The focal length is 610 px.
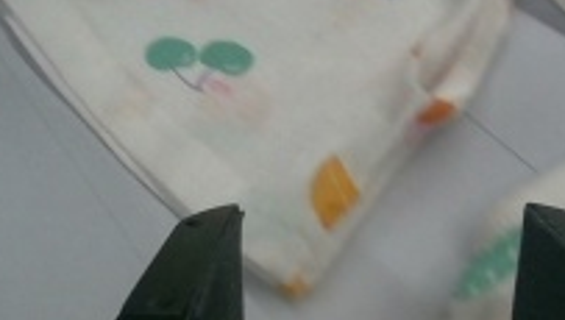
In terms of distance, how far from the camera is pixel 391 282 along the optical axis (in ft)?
0.465

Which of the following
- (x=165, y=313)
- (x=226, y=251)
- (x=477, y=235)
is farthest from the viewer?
(x=477, y=235)

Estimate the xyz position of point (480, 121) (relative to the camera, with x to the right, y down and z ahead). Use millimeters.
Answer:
(54, -11, 164)

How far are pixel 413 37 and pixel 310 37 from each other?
0.103 ft

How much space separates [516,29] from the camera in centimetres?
18.0

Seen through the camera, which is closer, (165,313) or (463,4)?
(165,313)

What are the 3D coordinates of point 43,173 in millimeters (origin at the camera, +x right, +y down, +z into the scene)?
(-67, 4, 175)

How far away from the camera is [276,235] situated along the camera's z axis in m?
0.153

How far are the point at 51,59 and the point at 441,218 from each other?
13.1 cm

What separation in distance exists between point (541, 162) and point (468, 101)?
0.088 ft

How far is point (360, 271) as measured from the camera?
145mm

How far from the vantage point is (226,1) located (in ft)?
0.669

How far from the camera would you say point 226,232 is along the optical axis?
9.4 centimetres

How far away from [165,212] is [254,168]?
26mm

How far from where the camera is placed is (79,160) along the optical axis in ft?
0.578

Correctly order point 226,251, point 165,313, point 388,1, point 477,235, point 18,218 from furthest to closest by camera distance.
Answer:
point 388,1 → point 18,218 → point 477,235 → point 226,251 → point 165,313

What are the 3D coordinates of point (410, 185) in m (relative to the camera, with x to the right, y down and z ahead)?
(0.034, 0.007, 0.156)

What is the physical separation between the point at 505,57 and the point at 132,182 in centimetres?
11.2

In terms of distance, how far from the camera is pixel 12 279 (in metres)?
0.157

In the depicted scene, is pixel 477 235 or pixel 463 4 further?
pixel 463 4

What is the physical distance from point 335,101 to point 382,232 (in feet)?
0.143

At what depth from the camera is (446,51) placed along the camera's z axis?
0.175m
